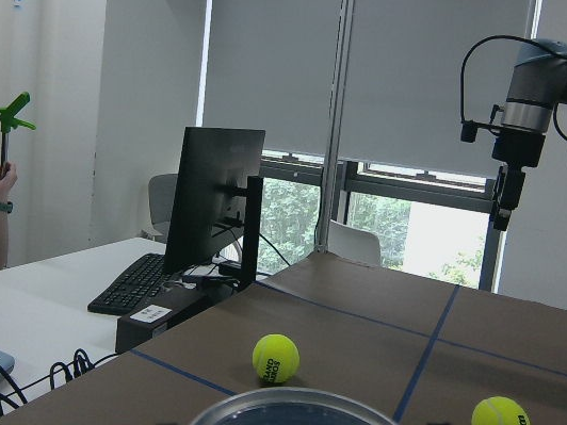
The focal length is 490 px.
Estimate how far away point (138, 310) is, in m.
1.010
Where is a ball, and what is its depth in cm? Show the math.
Position in the image: (274, 355)
Endpoints: (253, 358), (298, 358)
Apparent size = 298 - 253 = 45 px
Actual size: about 6.7 cm
Depth = focal length * actual size / apparent size = 490 * 6.7 / 45 = 73.0 cm
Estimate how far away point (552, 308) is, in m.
1.187
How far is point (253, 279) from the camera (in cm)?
124.5
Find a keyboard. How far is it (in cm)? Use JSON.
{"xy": [132, 291], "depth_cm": 122.7}
